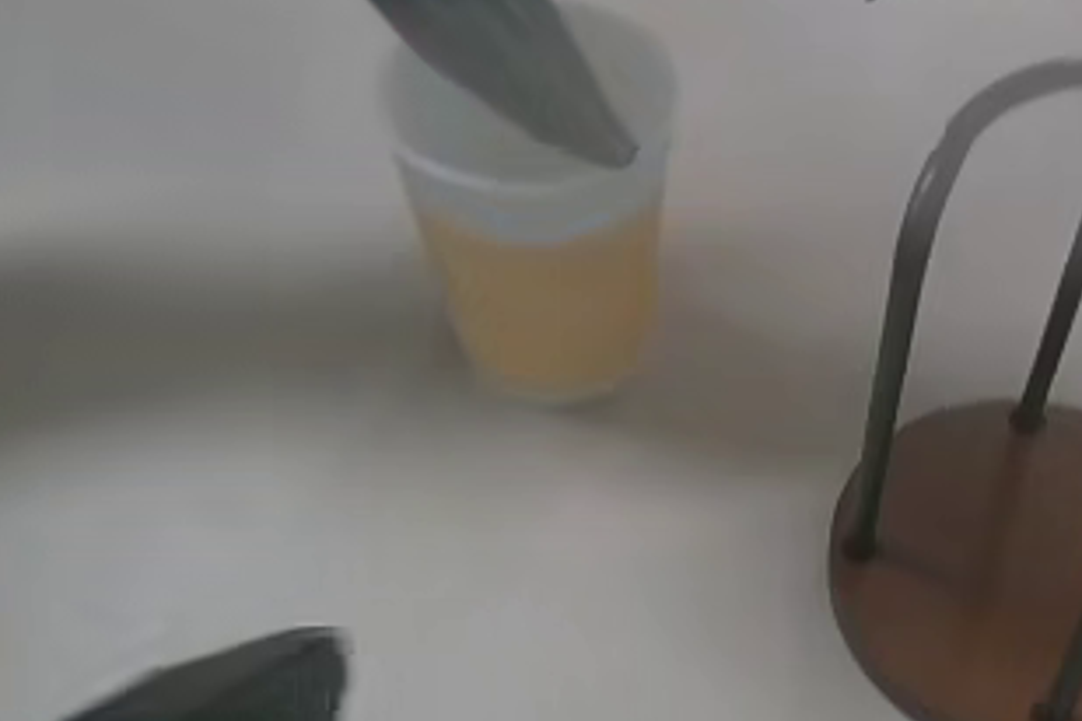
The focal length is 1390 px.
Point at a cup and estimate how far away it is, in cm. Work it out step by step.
Location: (537, 236)
Edges: (424, 241), (662, 180)
Size in the image = sqrt((662 - 424)**2 + (241 - 180)**2) = 246 px
True size ~ 6.1 cm
Depth = focal length * true size / size in the image = 1390 * 6.1 / 246 = 34.5 cm
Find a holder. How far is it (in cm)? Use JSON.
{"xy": [1038, 561], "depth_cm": 34.4}
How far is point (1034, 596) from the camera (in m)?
0.339
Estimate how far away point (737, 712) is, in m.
0.324
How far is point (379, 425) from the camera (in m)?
0.370
